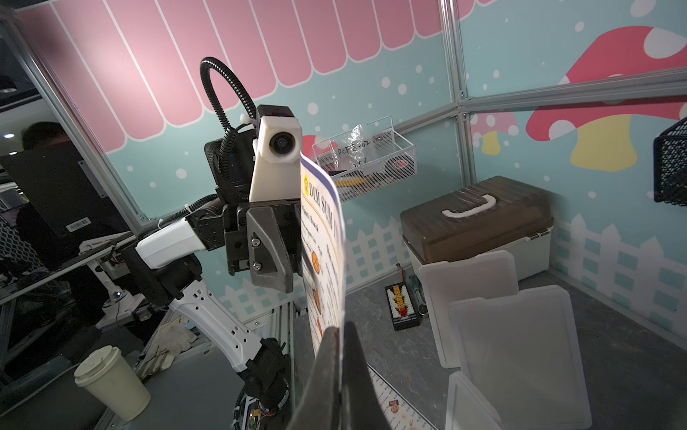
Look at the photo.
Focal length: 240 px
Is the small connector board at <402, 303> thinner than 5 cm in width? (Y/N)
N
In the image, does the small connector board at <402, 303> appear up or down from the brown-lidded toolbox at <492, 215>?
down
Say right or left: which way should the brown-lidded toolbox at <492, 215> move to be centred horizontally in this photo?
left
